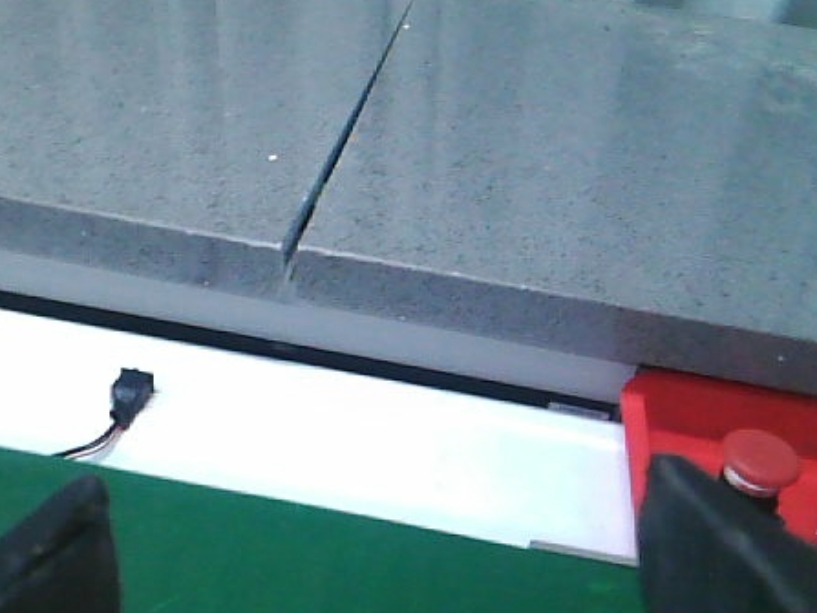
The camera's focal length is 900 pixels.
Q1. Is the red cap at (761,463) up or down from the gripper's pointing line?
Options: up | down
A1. down

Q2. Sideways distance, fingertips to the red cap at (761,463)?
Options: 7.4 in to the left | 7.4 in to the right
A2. 7.4 in to the right

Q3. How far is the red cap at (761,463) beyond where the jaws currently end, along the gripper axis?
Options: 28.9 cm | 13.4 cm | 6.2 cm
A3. 28.9 cm

